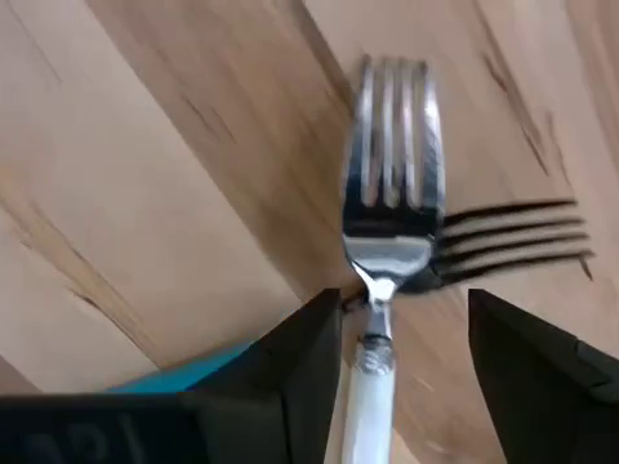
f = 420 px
Q: Are my fingertips within 50 mm of the white-handled fork at pixel <384, 232>? Return a boolean.
A: True
